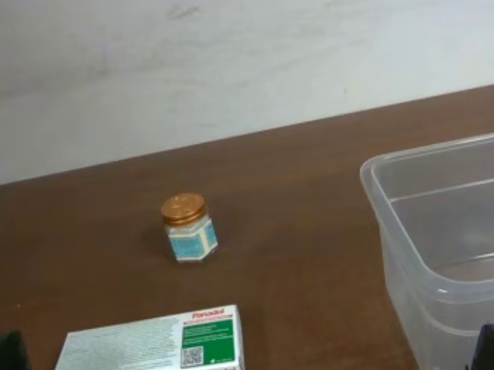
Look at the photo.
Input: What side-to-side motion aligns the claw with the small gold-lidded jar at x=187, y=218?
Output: Left: 0.058 meters
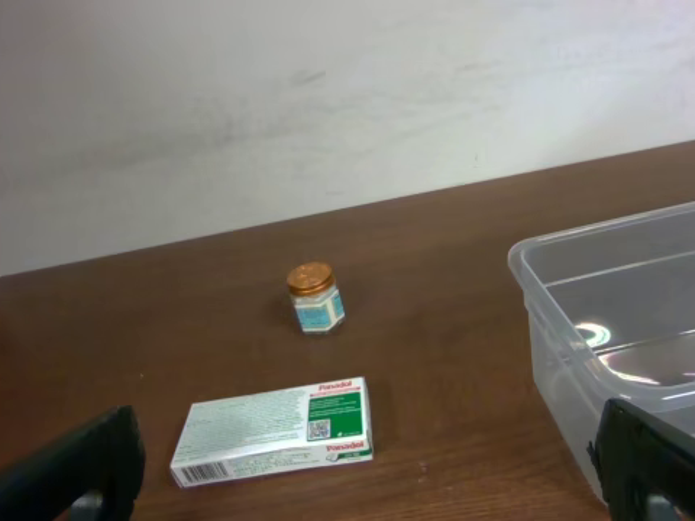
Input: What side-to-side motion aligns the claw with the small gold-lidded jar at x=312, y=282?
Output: Left: 0.051 meters
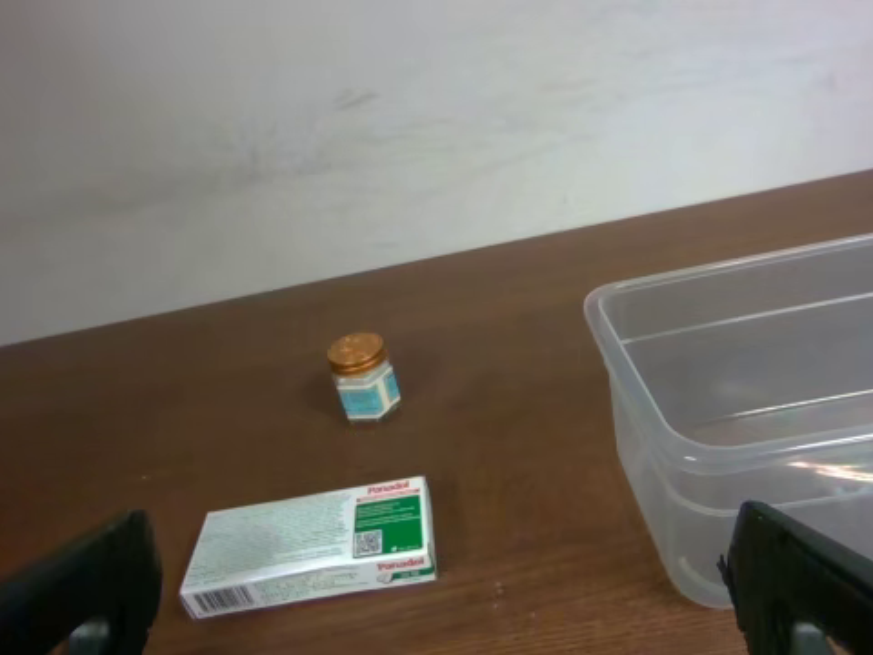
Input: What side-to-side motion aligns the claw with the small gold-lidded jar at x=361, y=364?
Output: Left: 0.058 meters
